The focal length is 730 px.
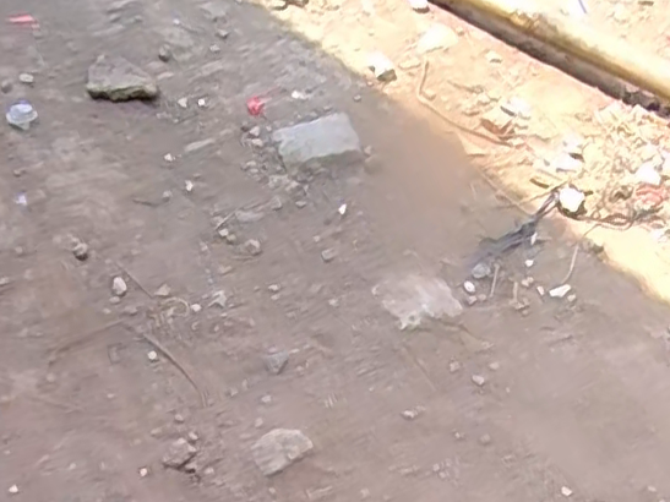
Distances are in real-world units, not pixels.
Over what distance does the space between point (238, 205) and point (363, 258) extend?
20.4cm

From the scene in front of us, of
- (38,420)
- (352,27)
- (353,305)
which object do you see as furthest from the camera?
(352,27)

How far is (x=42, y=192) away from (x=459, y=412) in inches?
26.25

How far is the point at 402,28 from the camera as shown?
1.424m

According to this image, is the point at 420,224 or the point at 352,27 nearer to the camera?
the point at 420,224

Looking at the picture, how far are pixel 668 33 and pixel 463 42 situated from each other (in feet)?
1.492

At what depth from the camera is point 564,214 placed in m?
1.149

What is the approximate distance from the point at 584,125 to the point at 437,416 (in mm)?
655

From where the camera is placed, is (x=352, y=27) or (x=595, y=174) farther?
(x=352, y=27)

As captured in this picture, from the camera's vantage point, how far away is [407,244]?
107.6 centimetres

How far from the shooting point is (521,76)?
4.520 feet

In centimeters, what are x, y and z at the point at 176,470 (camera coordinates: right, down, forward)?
(-17.9, 24.9, 82.7)

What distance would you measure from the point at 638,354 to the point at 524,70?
62.6 centimetres

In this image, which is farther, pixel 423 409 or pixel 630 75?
pixel 630 75

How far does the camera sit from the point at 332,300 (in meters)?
1.009

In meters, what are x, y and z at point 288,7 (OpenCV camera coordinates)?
(-0.092, -0.483, 1.435)

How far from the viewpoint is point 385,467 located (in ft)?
2.813

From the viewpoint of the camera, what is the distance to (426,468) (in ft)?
2.841

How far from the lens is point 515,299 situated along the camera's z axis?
3.424ft

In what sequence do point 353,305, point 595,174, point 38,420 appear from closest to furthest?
point 38,420, point 353,305, point 595,174

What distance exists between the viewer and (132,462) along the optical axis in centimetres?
82.8

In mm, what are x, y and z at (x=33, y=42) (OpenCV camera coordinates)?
(-515, -357, 1233)

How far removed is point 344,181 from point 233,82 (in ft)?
0.962
